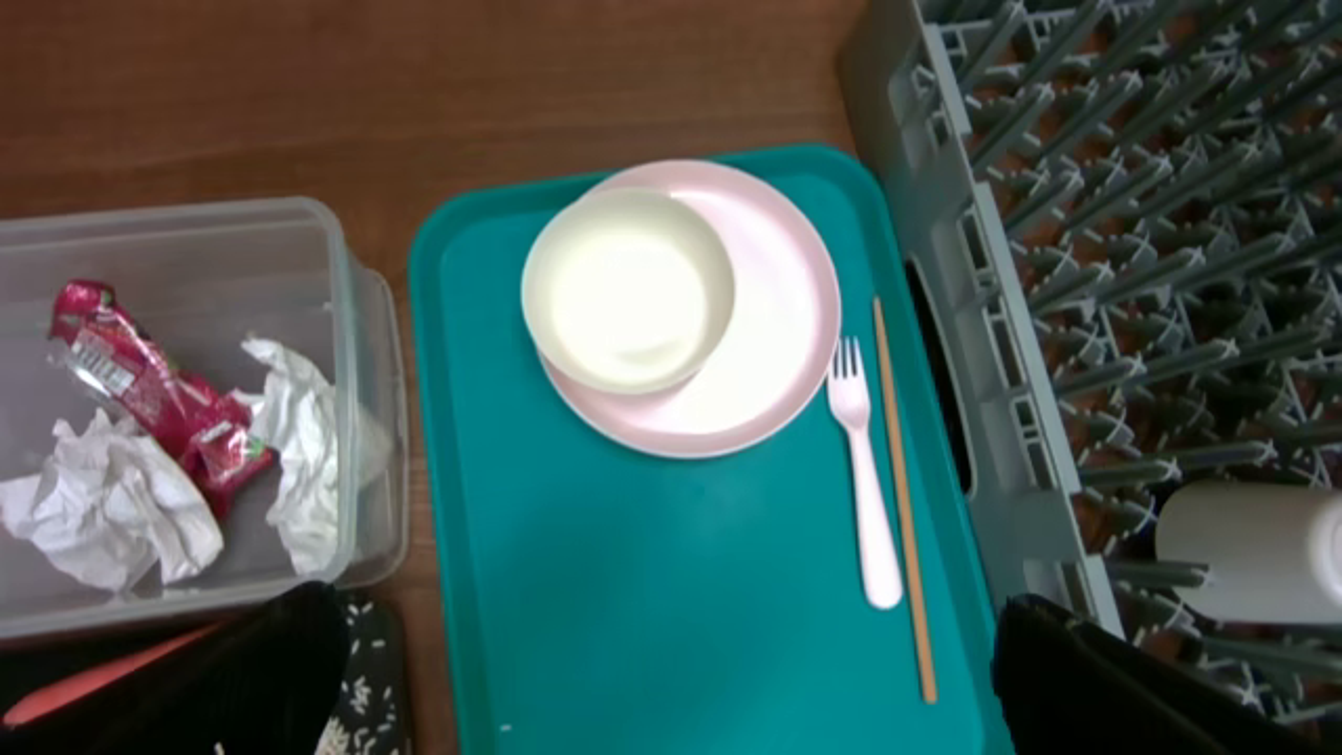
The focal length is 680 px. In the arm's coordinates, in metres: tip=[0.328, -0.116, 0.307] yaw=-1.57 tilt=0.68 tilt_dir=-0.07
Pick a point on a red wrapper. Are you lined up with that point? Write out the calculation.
Red wrapper: pixel (198, 422)
Where the gripper would land if lowered vertically: (635, 555)
Offset right in the image ≈ -0.237 m
Offset up in the image ≈ 0.066 m
Image right, in the arm's axes = (cos(yaw), sin(yaw)) = (cos(-1.57), sin(-1.57)) = (0.001, -1.000)
Image up, in the arm's axes = (-sin(yaw), cos(yaw)) = (1.000, 0.001)
Move = offset right × image right + offset up × image up = -0.237 × (0.001, -1.000) + 0.066 × (1.000, 0.001) = (0.066, 0.237) m
New position = tip + move = (0.328, -0.116) + (0.066, 0.237) = (0.394, 0.121) m
Distance to move = √(0.066² + 0.237²) = 0.246 m
Lined up (within 0.02 m)? 0.246 ≥ 0.02, so no
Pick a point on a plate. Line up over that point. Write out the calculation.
Plate: pixel (705, 418)
Where the gripper would land if lowered vertically: (635, 555)
Offset right in the image ≈ 0.040 m
Offset up in the image ≈ 0.081 m
Image right, in the arm's axes = (cos(yaw), sin(yaw)) = (cos(-1.57), sin(-1.57)) = (0.001, -1.000)
Image up, in the arm's axes = (-sin(yaw), cos(yaw)) = (1.000, 0.001)
Move = offset right × image right + offset up × image up = 0.040 × (0.001, -1.000) + 0.081 × (1.000, 0.001) = (0.081, -0.040) m
New position = tip + move = (0.328, -0.116) + (0.081, -0.040) = (0.409, -0.156) m
Distance to move = √(0.081² + (-0.040)²) = 0.090 m
Already lined up (within 0.02 m)? 0.090 ≥ 0.02, so no
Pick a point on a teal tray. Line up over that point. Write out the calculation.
Teal tray: pixel (663, 626)
Where the gripper would land if lowered vertically: (635, 555)
Offset right in the image ≈ 0.017 m
Offset up in the image ≈ -0.039 m
Image right, in the arm's axes = (cos(yaw), sin(yaw)) = (cos(-1.57), sin(-1.57)) = (0.001, -1.000)
Image up, in the arm's axes = (-sin(yaw), cos(yaw)) = (1.000, 0.001)
Move = offset right × image right + offset up × image up = 0.017 × (0.001, -1.000) + (-0.039) × (1.000, 0.001) = (-0.039, -0.017) m
New position = tip + move = (0.328, -0.116) + (-0.039, -0.017) = (0.289, -0.133) m
Distance to move = √((-0.039)² + (-0.017)²) = 0.043 m
Already lined up (within 0.02 m)? 0.043 ≥ 0.02, so no
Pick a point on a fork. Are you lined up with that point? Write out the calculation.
Fork: pixel (846, 386)
Where the gripper would land if lowered vertically: (635, 555)
Offset right in the image ≈ 0.125 m
Offset up in the image ≈ 0.102 m
Image right, in the arm's axes = (cos(yaw), sin(yaw)) = (cos(-1.57), sin(-1.57)) = (0.001, -1.000)
Image up, in the arm's axes = (-sin(yaw), cos(yaw)) = (1.000, 0.001)
Move = offset right × image right + offset up × image up = 0.125 × (0.001, -1.000) + 0.102 × (1.000, 0.001) = (0.102, -0.125) m
New position = tip + move = (0.328, -0.116) + (0.102, -0.125) = (0.430, -0.241) m
Distance to move = √(0.102² + (-0.125)²) = 0.161 m
Lined up (within 0.02 m)? 0.161 ≥ 0.02, so no
